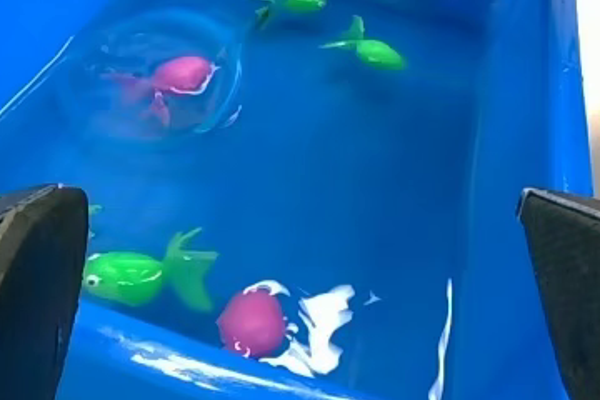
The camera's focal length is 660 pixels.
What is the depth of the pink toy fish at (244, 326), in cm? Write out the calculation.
Real size ≈ 1.9 cm
Opposite edges: (220, 333), (282, 316)
Size in the image = √((282 − 220)² + (333 − 316)²) = 64 px
Depth = focal length × real size ÷ size in the image = 660 × 1.9 ÷ 64 = 19.6 cm
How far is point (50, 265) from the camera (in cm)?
7.9
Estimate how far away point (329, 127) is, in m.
0.27
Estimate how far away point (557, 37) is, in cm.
21.8
